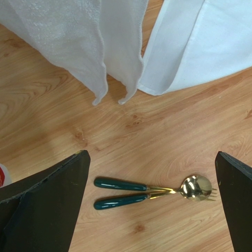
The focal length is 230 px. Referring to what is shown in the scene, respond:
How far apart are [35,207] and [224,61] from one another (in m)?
0.372

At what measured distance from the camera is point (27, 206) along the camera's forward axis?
81 millimetres

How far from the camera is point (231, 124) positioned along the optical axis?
14.30 inches

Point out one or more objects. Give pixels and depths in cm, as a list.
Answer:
- utensils [123, 200]: 35.3 cm

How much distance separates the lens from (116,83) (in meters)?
0.371

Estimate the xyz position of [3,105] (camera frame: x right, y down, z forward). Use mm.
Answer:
(-186, -31, 373)

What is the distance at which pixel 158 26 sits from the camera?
1.227ft

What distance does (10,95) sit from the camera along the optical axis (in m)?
0.373

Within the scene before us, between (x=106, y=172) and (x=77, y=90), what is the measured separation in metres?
0.138

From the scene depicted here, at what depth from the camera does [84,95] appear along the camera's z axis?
0.371m

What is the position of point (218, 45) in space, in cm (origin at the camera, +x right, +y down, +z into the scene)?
(15.7, -13.8, 37.0)

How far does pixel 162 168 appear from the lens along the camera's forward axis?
36.2cm

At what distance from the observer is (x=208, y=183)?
358 mm

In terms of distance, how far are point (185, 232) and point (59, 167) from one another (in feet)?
1.030

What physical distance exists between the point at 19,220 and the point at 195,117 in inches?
12.91
